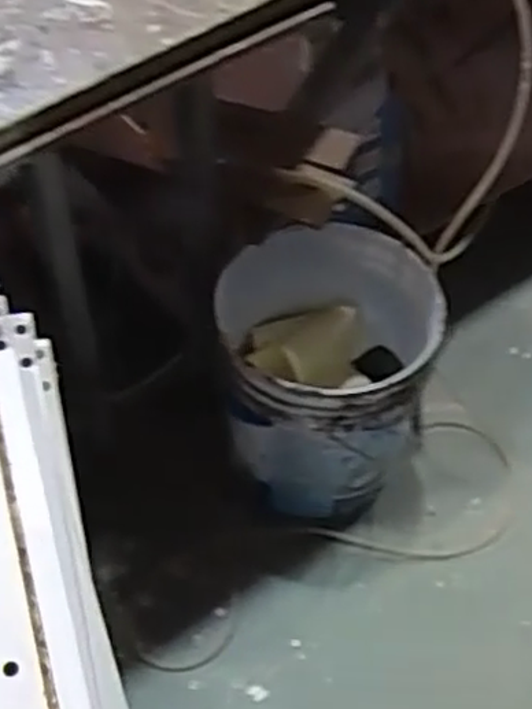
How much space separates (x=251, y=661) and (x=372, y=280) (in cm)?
55.7

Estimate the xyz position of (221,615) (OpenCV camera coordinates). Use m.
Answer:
(-0.064, 0.375, 1.306)

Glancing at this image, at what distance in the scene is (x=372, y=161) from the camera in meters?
1.42

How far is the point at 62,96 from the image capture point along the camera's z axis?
783 millimetres

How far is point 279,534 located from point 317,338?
11.73 inches

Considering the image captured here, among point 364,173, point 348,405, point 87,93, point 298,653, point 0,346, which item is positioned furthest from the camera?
point 364,173

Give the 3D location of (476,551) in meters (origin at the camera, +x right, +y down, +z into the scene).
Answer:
(0.316, 0.297, 1.391)

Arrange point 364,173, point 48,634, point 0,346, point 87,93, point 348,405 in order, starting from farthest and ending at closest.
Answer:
point 364,173 > point 348,405 > point 87,93 > point 0,346 > point 48,634

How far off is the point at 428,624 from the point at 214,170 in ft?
2.29

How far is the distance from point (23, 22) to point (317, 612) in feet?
2.85

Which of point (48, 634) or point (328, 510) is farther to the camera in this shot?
point (328, 510)

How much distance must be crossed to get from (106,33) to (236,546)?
0.78m

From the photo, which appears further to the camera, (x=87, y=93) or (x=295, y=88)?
(x=295, y=88)

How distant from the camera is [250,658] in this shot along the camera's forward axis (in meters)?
1.27

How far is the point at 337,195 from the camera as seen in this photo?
1.18 meters

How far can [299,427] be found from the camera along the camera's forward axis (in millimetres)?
1176

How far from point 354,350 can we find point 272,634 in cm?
43.7

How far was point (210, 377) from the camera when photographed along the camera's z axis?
1.42m

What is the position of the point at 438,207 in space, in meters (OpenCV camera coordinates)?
(0.259, -0.218, 1.463)

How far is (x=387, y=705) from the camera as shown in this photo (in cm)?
124.9

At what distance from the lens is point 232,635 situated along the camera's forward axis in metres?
1.28

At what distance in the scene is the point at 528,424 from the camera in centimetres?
152.3

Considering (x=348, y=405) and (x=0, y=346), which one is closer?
(x=0, y=346)
